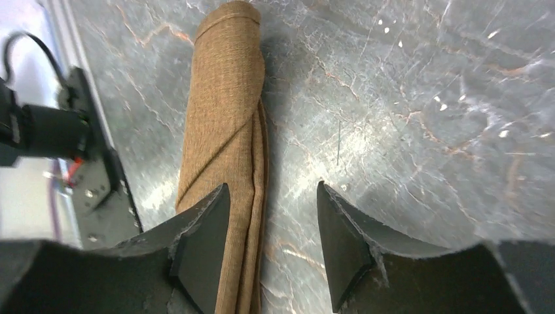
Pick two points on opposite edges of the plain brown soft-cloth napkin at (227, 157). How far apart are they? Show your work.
Real size ≈ 6.5 cm
Endpoints: (182, 155), (267, 159)
Size in the image = sqrt((267 - 182)^2 + (159 - 155)^2) = 85 px
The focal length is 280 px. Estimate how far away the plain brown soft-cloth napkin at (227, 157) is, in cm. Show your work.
Distance from the camera = focal length * real size / size in the image = 280 * 6.5 / 85 = 21.4 cm
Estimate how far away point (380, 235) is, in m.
0.082
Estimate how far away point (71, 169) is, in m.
0.366
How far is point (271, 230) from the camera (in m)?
0.216
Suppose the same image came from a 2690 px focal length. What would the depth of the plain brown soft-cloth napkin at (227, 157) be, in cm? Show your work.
Distance from the camera = focal length * real size / size in the image = 2690 * 6.5 / 85 = 205.7 cm
